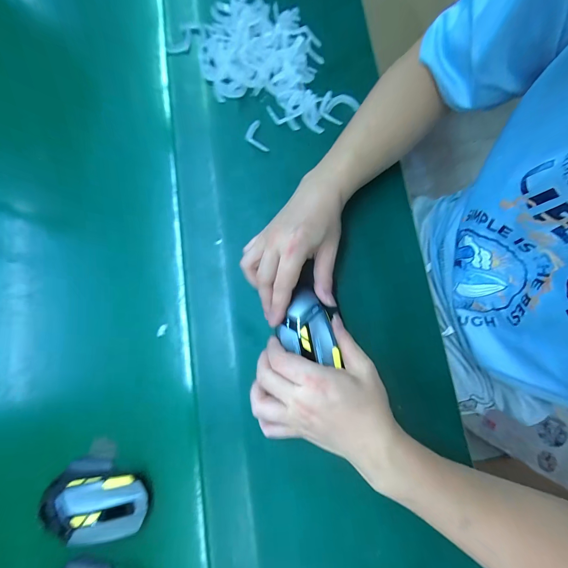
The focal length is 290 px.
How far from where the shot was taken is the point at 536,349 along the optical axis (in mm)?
309

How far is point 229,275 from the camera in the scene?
0.36 metres

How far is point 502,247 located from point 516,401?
0.821ft

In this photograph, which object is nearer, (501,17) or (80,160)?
(501,17)

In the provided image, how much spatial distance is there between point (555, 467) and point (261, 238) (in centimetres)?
122.4

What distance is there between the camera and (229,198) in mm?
381

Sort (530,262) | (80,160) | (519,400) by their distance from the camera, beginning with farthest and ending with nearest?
(80,160), (519,400), (530,262)

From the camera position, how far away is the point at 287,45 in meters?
0.42

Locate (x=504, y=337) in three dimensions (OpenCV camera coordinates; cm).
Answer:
(26.6, 6.4, 35.2)

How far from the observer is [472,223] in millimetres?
323

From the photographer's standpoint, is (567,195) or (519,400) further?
(519,400)

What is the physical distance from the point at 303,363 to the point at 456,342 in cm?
27.6

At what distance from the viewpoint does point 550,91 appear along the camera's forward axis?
23.6 centimetres

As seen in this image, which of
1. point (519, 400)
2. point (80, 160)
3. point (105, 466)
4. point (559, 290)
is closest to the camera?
point (559, 290)

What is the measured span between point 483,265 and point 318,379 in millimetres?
230

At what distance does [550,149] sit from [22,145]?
89.1cm

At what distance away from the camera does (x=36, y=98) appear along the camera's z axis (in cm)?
57.4

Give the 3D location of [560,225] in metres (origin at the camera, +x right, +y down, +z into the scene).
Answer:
(0.244, -0.051, 0.256)

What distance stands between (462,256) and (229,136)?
0.34 metres

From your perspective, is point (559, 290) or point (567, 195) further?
point (559, 290)

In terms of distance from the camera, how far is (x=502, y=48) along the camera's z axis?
24.9 centimetres

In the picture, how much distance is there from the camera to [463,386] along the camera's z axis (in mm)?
420

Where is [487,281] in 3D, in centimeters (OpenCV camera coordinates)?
(23.6, -0.3, 33.7)
